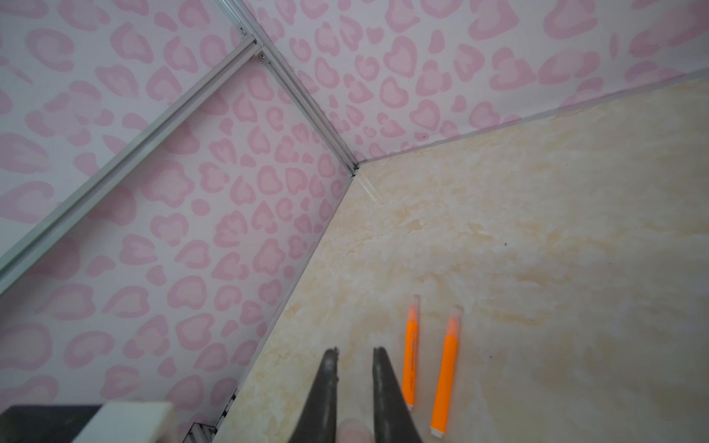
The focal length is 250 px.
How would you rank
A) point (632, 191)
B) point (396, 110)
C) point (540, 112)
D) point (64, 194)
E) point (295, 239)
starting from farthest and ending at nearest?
point (295, 239), point (396, 110), point (540, 112), point (64, 194), point (632, 191)

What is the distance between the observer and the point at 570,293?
27.3 cm

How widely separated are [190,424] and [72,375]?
0.232 metres

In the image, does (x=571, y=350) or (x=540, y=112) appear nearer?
(x=571, y=350)

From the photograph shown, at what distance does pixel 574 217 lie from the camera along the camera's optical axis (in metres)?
0.315

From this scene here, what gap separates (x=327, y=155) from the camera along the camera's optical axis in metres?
0.777

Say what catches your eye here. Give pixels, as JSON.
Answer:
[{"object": "cap", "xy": [353, 431]}]

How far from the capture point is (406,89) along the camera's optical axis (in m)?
0.554

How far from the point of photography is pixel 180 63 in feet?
1.683

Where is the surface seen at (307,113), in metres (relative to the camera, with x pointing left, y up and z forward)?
(0.131, 0.293, 0.711)

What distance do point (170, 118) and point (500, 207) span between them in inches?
24.08

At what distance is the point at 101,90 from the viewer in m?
0.436

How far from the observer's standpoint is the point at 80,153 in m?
0.418

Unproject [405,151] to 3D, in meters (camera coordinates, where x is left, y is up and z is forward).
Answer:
(-0.143, 0.181, 0.671)

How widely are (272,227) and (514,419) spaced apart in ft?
1.891

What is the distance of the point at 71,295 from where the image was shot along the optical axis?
0.411 metres

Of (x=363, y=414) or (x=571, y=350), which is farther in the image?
(x=363, y=414)

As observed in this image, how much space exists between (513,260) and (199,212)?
59.0cm
